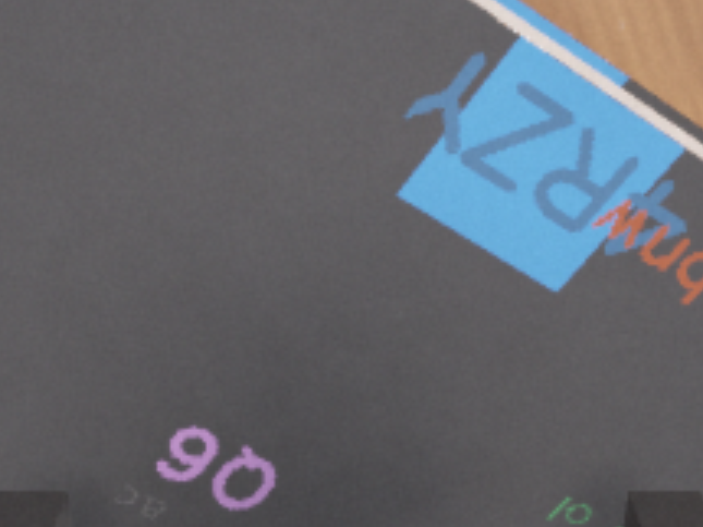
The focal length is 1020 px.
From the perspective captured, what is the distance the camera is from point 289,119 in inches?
5.06

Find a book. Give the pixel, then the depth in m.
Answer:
(210,309), 0.143 m

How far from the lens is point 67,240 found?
0.448 ft

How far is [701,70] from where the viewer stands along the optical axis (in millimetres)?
156

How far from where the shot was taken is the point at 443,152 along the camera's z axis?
13.1 centimetres

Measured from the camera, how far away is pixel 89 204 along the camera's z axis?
0.134m
